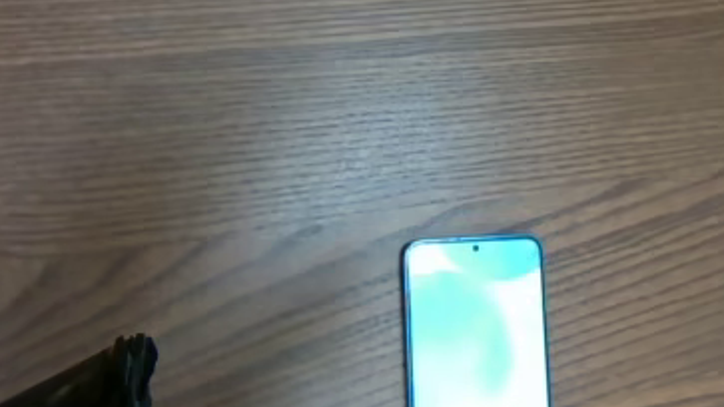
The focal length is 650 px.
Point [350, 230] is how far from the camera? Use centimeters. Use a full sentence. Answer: From where the picture was taken, point [350, 230] is about 33.5 cm away.
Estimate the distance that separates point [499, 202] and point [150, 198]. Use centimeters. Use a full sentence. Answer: The 3D distance between point [499, 202] and point [150, 198] comes to 17.4 cm.
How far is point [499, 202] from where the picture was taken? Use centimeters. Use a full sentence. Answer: The camera is separated from point [499, 202] by 34.7 cm.
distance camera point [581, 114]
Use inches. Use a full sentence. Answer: In this image, the depth of point [581, 114] is roughly 14.0 in.
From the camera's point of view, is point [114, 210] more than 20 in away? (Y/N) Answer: N
